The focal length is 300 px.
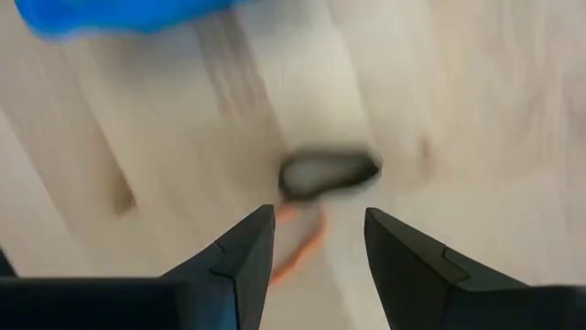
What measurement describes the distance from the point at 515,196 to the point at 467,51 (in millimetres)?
86

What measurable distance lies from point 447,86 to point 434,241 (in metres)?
0.111

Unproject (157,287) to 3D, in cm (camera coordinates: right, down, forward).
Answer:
(-1.6, 1.4, 3.5)

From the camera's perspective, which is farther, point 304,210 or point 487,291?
point 304,210

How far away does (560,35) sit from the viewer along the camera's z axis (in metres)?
0.152

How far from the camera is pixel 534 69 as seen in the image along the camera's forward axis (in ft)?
0.511

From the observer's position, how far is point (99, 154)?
0.167 metres

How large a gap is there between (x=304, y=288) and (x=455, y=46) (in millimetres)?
160

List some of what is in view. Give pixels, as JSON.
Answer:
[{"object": "black band", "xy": [329, 171]}, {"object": "orange band", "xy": [300, 239]}]

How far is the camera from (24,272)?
0.181 m

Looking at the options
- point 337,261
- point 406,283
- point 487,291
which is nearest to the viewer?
point 487,291

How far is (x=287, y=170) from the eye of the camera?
0.167 meters

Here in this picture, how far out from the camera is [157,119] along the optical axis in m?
0.163

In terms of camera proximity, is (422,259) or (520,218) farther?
(520,218)

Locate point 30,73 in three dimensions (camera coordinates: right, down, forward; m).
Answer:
(-0.142, -0.050, 0.159)

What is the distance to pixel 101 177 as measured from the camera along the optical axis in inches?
6.67

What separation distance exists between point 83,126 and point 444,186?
0.673ft

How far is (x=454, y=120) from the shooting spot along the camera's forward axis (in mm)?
161
